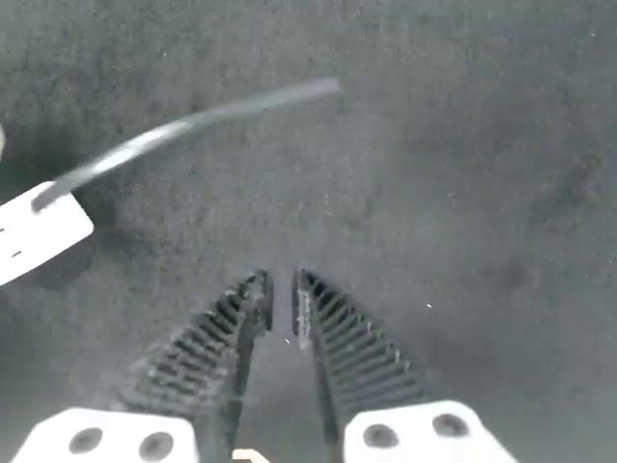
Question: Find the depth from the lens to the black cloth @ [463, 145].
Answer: 22.3 cm

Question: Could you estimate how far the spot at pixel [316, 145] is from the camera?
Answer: 21.8 cm

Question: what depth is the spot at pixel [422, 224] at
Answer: 22.8 cm

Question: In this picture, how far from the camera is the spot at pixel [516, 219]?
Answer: 23.1 cm

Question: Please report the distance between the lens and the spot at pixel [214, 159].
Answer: 21.6 cm

